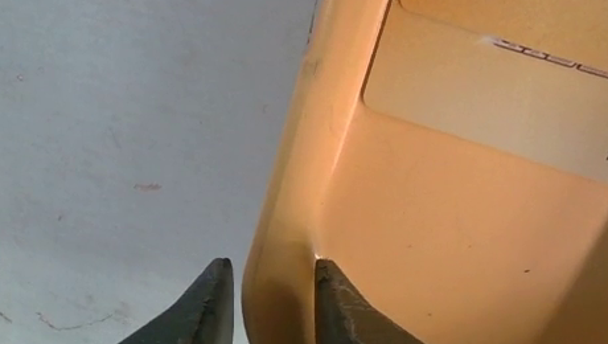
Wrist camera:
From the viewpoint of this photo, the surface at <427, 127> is 5.3 inches away.
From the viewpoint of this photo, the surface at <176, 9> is 5.8 inches away.
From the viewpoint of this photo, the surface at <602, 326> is 5.6 inches away.
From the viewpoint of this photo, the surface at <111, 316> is 7.5 inches away.
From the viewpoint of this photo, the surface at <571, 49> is 4.9 inches away.
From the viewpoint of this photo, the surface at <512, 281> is 5.6 inches away.
